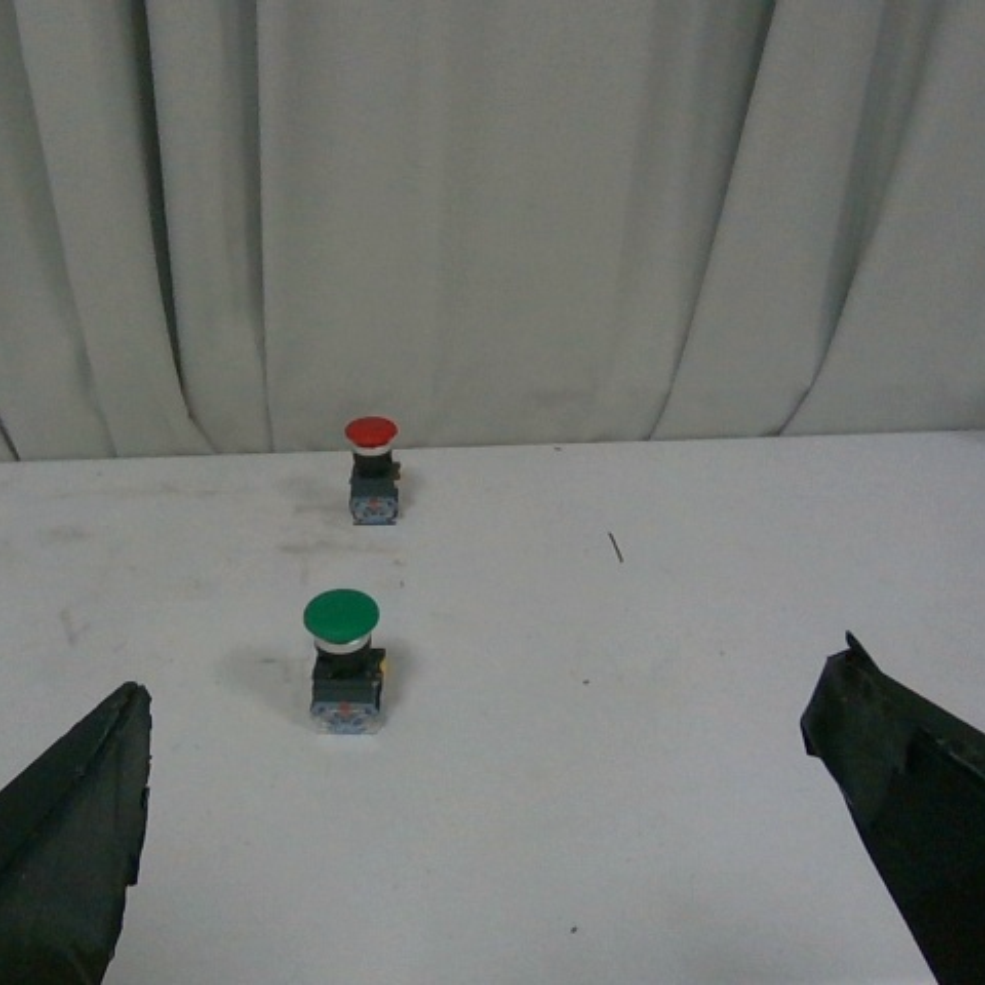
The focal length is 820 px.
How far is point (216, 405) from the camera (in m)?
0.68
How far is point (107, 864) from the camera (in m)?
0.08
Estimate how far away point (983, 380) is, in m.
0.69
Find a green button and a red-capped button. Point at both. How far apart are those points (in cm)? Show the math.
Green button: pixel (341, 614), depth: about 40.3 cm
Red-capped button: pixel (370, 431), depth: about 57.9 cm
Difference across the image: about 10.6 cm
Depth difference = 57.9 - 40.3 = 17.6 cm
Straight-line distance = sqrt(difference across the image^2 + depth difference^2) = sqrt(10.6^2 + 17.6^2) = 20.5 cm
